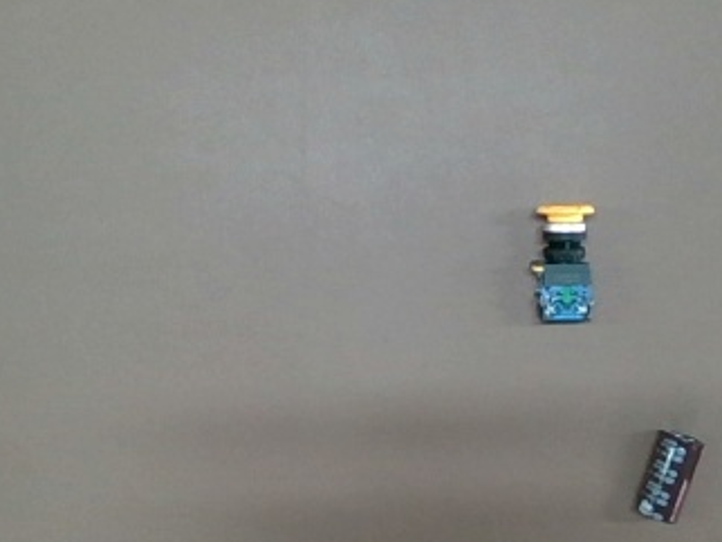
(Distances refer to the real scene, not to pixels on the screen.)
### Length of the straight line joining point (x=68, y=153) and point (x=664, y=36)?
42.5 cm

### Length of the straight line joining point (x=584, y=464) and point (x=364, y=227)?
23.5 cm

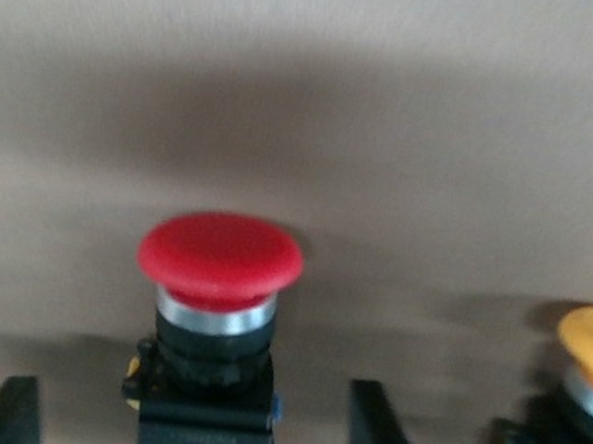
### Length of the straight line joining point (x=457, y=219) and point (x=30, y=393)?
11.4 cm

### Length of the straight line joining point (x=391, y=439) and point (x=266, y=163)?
7.3 cm

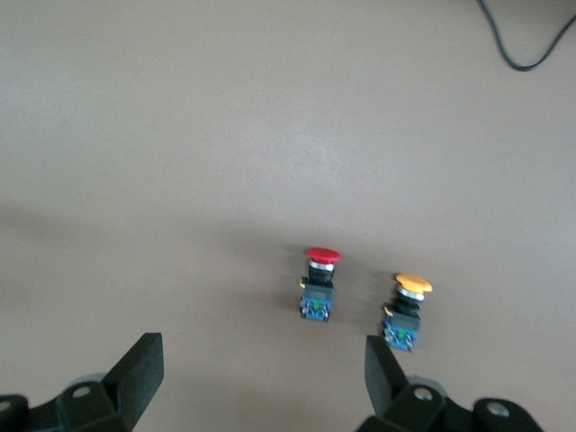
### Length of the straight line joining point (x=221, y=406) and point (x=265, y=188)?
27.7 cm

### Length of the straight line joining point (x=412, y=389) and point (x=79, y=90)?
47.6 cm

